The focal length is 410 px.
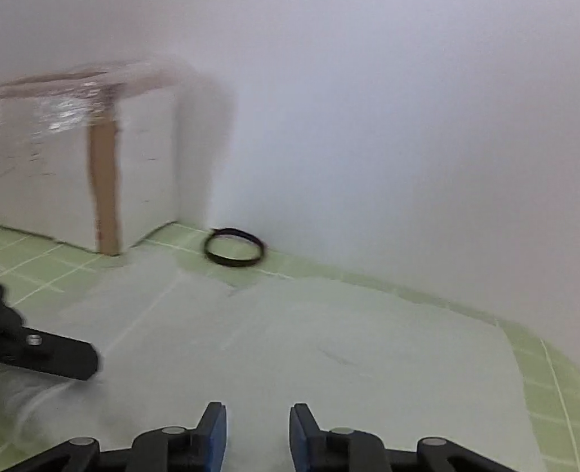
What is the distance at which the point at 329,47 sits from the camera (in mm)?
322

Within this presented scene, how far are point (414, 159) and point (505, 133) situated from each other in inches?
3.29

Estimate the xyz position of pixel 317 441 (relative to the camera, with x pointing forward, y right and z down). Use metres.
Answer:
(0.090, 0.007, 0.048)

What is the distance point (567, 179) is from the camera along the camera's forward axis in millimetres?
301

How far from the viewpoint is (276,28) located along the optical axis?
12.86 inches

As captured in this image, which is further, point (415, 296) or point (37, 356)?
point (415, 296)

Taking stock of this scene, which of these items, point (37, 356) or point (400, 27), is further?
point (400, 27)

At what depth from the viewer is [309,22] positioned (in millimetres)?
318

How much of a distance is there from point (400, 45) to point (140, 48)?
23.8cm

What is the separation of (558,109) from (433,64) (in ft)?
0.368

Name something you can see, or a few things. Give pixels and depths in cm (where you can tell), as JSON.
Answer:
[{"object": "cardboard box", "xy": [77, 158]}, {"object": "shopping bag", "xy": [315, 356]}, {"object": "white wall", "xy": [371, 74], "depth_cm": 32.2}, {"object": "black ring", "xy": [233, 246]}]

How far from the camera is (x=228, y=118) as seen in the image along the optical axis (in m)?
0.372

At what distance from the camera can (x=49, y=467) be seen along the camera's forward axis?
6.3cm

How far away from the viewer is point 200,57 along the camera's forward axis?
1.154 feet

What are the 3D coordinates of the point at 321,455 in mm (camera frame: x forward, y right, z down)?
(85, 8, 49)

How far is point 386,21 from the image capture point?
30.1 centimetres

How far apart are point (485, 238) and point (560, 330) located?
12.8 cm

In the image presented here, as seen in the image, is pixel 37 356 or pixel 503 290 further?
pixel 503 290
